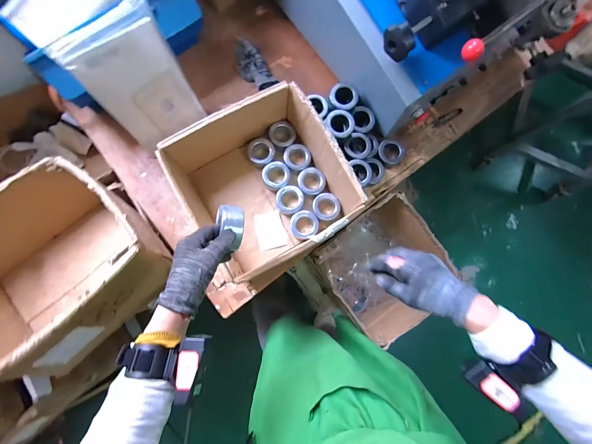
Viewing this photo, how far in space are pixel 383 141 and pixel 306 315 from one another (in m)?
0.803

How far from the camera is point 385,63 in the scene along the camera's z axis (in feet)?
1.879

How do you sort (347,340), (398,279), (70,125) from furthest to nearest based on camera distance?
(70,125)
(347,340)
(398,279)

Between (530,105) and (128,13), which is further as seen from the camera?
(530,105)

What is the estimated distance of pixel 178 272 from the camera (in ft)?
1.161

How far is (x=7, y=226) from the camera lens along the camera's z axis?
58.4cm

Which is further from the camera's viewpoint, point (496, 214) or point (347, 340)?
point (496, 214)

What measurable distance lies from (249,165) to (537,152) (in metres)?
1.455

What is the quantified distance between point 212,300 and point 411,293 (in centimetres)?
49.0

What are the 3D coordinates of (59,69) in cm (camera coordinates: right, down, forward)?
(-44.9, -28.9, 52.0)

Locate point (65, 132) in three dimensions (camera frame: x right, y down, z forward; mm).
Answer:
(-683, -264, 809)

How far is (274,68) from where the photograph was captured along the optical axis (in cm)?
75.6

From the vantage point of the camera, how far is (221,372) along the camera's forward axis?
45.23 inches

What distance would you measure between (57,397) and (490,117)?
184.7cm

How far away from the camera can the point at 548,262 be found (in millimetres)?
1474

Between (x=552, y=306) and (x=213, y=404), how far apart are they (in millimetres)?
1775

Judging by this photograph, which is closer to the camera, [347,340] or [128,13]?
[128,13]

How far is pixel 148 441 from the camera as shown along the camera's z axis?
294 millimetres

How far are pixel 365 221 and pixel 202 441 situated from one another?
1032 millimetres

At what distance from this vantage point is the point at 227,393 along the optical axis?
1119mm

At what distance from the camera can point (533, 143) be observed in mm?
1368

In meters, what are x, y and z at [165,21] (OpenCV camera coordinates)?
(-0.283, -0.434, 0.592)

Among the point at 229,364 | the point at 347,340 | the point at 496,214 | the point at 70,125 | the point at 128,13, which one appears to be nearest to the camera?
the point at 128,13
